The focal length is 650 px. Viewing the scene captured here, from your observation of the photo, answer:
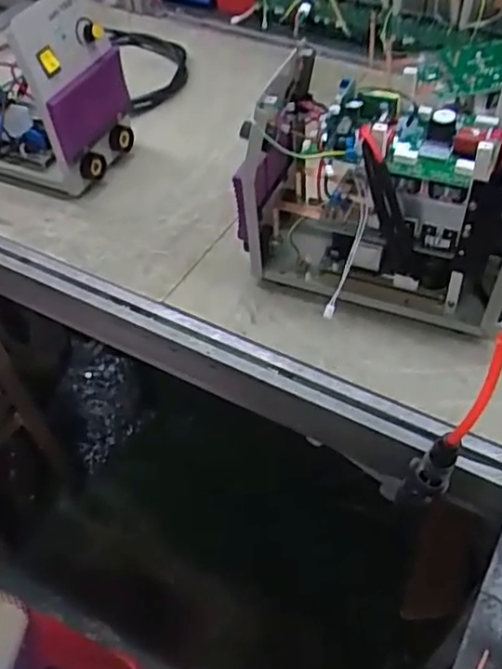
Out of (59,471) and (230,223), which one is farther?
(59,471)

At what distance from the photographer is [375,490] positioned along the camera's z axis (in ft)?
4.377

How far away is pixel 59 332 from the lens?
149.5cm

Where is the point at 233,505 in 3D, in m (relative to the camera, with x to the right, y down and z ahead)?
(-0.037, 0.372, 1.392)

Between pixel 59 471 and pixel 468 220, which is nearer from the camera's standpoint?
pixel 468 220

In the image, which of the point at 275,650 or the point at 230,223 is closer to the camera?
the point at 230,223

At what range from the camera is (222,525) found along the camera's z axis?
137.2cm

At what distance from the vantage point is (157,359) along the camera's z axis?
796 millimetres

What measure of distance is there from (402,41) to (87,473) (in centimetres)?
108.0

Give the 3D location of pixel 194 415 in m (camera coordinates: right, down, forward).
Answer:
(-0.127, 0.184, 1.454)

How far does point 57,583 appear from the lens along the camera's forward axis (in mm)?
1276

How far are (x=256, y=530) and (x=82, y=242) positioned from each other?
76.6cm

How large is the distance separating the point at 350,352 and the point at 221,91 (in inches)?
22.78

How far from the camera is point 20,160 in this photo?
95.9 cm

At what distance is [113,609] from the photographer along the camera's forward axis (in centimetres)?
126.0

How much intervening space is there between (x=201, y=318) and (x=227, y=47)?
678 mm

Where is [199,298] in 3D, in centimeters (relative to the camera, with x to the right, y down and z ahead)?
(-6.3, -4.3, 79.4)

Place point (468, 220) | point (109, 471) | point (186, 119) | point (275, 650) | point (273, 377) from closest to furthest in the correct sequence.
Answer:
point (468, 220) < point (273, 377) < point (186, 119) < point (275, 650) < point (109, 471)

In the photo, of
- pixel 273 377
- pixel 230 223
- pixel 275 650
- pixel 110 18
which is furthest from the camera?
pixel 110 18

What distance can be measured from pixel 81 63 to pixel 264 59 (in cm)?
40.9

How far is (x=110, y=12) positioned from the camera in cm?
131.5

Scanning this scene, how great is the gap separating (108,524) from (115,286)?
0.756 m

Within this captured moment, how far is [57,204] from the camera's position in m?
0.932
